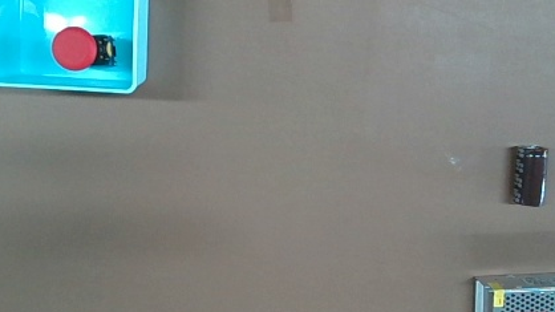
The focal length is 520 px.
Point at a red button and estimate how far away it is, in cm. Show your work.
Position in the image: (76, 45)
Edges: (52, 48), (97, 48)
Size in the image = 97 − 52 = 45 px
Physical size ≈ 3.9 cm
Depth = focal length × physical size ÷ size in the image = 520 × 3.9 ÷ 45 = 45.1 cm
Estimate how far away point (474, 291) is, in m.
0.572
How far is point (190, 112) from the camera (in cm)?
53.5
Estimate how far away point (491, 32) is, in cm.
53.5
